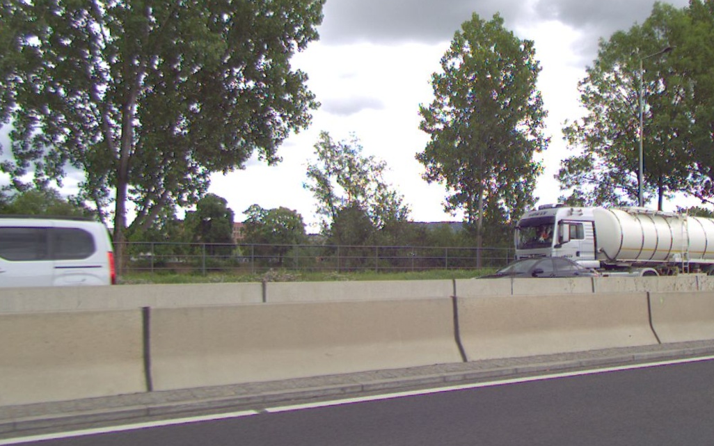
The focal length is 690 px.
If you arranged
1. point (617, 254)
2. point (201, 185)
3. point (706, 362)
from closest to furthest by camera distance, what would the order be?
point (706, 362) → point (617, 254) → point (201, 185)

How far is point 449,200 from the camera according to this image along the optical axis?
40142 mm

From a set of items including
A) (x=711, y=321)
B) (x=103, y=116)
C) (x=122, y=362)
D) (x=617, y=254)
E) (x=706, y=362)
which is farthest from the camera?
(x=103, y=116)

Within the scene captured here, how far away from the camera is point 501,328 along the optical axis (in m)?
8.46

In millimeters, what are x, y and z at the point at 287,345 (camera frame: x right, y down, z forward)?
(-711, 1222, 7159)

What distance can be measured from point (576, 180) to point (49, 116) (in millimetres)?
32218

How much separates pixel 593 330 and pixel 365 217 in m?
28.0

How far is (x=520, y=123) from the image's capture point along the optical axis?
39.5 meters

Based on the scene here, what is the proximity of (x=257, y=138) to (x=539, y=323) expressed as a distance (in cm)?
2536

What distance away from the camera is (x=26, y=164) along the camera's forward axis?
102 feet

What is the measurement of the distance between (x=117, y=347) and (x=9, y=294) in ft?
10.3

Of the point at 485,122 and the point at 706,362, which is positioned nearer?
the point at 706,362

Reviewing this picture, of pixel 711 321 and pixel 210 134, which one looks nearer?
pixel 711 321

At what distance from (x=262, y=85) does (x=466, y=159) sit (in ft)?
44.4

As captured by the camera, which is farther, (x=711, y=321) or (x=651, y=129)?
(x=651, y=129)

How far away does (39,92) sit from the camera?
31502mm

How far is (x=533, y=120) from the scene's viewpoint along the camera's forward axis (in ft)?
124

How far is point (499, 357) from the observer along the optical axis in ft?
26.2

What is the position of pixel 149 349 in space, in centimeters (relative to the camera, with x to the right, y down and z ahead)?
(-189, 113, 650)

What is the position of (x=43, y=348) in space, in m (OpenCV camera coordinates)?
(-2.67, 1.04, 6.14)

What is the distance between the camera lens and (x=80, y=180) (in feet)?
98.5

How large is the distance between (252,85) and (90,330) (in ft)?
86.1

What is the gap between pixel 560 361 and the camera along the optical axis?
314 inches
